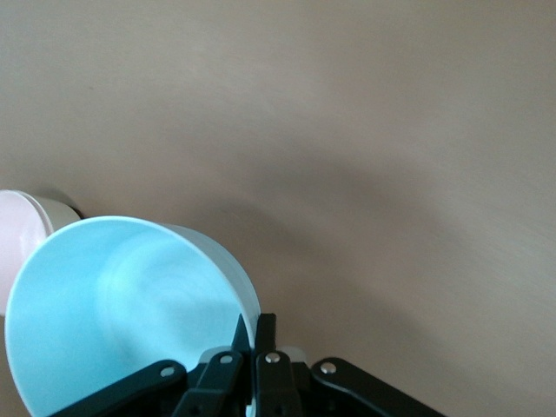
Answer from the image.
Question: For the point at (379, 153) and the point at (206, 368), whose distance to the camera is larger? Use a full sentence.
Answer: For the point at (379, 153) versus the point at (206, 368), the deeper object is the point at (379, 153).

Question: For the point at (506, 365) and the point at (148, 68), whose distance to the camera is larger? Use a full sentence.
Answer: For the point at (506, 365) versus the point at (148, 68), the deeper object is the point at (148, 68).

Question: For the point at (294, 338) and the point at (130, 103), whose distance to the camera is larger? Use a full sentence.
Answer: For the point at (294, 338) versus the point at (130, 103), the deeper object is the point at (130, 103).

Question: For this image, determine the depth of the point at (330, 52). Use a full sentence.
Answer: From the viewpoint of this photo, the point at (330, 52) is 25.5 centimetres away.

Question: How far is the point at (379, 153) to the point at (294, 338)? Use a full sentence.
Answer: The real-world distance between the point at (379, 153) and the point at (294, 338) is approximately 15.6 centimetres.

